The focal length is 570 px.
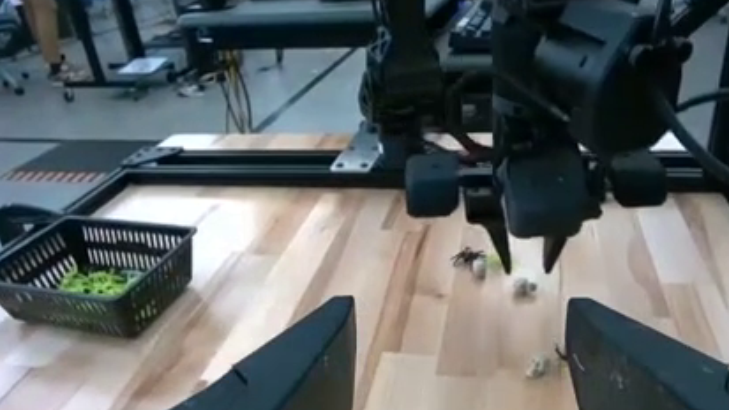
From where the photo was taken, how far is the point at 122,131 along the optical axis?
3.590m

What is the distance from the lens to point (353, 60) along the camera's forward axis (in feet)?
14.392

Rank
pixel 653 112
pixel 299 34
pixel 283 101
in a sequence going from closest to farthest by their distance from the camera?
pixel 653 112 → pixel 299 34 → pixel 283 101

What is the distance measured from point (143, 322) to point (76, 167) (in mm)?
3014

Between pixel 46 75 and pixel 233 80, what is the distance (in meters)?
4.484

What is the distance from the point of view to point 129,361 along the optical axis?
462mm

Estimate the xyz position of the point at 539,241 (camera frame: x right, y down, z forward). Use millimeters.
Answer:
(170, 35, 544)

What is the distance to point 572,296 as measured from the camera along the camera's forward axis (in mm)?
466

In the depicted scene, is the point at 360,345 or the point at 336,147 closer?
the point at 360,345

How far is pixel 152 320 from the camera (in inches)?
19.72

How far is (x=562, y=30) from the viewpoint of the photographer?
312mm

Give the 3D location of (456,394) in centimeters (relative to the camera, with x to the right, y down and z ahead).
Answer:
(6.4, 13.1, 38.7)

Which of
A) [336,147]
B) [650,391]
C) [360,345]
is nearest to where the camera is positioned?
[650,391]

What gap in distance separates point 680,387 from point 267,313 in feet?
1.477

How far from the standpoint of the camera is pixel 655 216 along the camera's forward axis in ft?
1.837

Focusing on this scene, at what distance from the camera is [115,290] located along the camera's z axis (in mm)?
533

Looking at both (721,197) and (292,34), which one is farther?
(292,34)

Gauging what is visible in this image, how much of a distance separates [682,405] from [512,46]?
1.041 ft

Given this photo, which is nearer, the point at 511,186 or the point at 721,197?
the point at 511,186

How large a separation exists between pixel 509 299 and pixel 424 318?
0.244ft

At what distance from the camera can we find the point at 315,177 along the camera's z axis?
0.706m

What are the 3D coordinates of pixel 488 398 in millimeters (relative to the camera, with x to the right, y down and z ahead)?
(84, 132, 380)

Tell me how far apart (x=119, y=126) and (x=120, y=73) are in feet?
2.774
